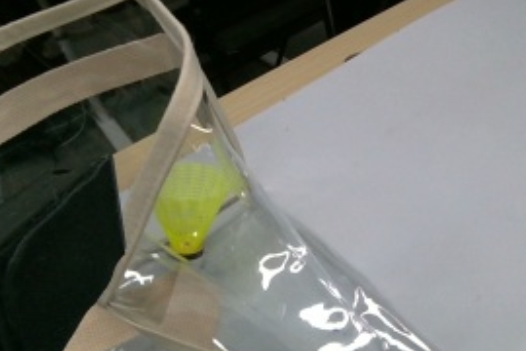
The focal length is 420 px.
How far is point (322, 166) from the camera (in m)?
0.402
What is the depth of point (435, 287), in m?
0.296
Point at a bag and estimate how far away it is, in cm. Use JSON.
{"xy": [236, 316], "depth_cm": 29.2}
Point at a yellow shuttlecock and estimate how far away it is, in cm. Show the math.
Pixel: (199, 182)
Opposite edges: (169, 245), (207, 164)
Size in the image = sqrt((207 - 169)**2 + (245 - 164)**2) = 89 px
Physical size ~ 6.7 cm
Distance from the camera = focal length * physical size / size in the image = 420 * 6.7 / 89 = 31.6 cm
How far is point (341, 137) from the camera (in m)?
0.431
